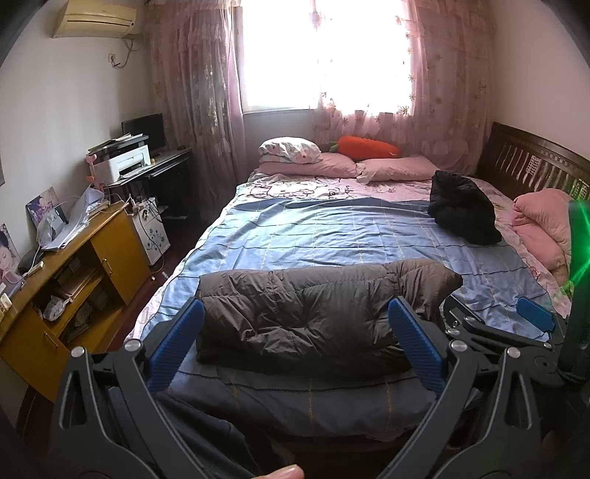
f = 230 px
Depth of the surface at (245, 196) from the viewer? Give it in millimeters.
It's about 1264 mm away.

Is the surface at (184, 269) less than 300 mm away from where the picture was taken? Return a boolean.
false

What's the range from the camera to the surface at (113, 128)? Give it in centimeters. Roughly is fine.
About 122 cm.

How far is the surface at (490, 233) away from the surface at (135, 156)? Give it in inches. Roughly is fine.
Just about 84 in.

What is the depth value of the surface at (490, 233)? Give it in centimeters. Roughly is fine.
Looks like 72 cm.

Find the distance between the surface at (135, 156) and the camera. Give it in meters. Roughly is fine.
That's 1.26 m.

